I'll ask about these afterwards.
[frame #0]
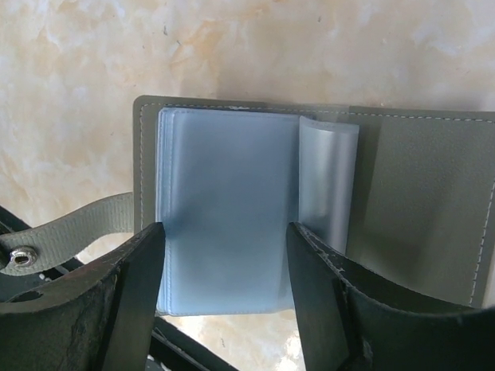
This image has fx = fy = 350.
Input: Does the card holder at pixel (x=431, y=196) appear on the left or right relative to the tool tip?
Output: Right.
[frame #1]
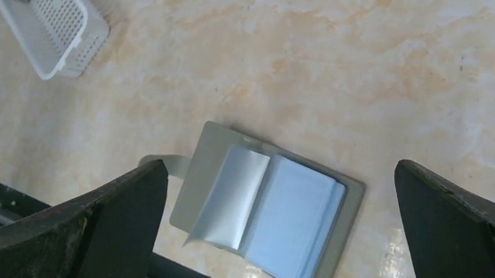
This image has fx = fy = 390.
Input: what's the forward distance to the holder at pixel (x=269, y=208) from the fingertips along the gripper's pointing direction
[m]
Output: 0.070 metres.
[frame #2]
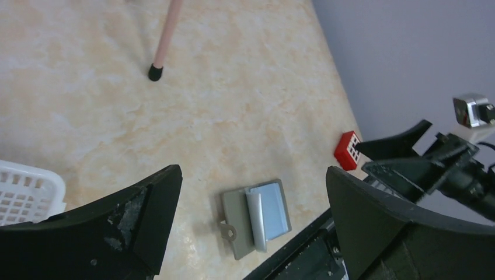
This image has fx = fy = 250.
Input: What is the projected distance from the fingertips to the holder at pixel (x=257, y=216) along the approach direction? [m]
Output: 0.089 metres.
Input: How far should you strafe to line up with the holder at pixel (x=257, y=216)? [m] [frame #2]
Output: 0.009 metres to the right.
